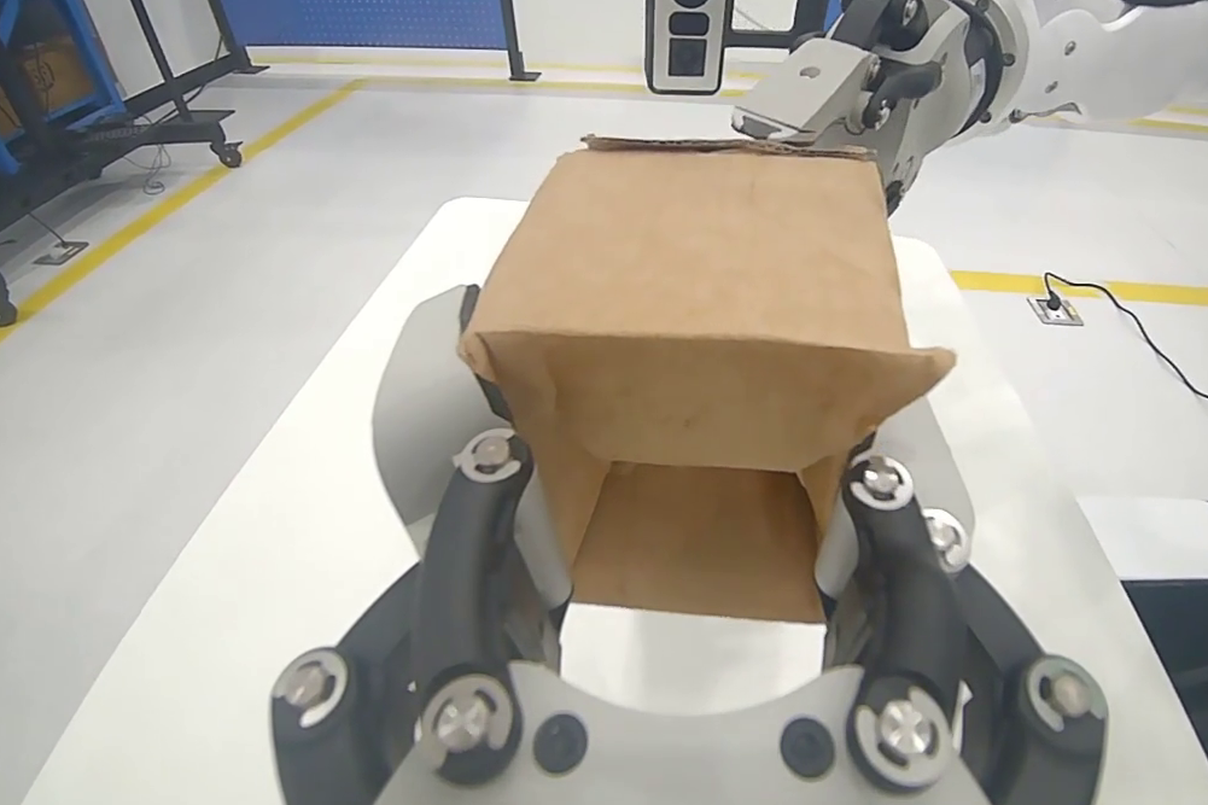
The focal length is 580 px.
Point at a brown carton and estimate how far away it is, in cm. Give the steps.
Position in the image: (690, 334)
Edges: (462, 355), (922, 394)
Span in pixels = √((922 - 462)² + (394 - 355)²) = 462 px
Real span ≈ 7.3 cm
Distance from the camera = focal length · real span / span in pixels = 580 · 7.3 / 462 = 9.2 cm
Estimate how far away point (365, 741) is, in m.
0.06
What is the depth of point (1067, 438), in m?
1.28
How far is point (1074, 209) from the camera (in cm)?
211.2
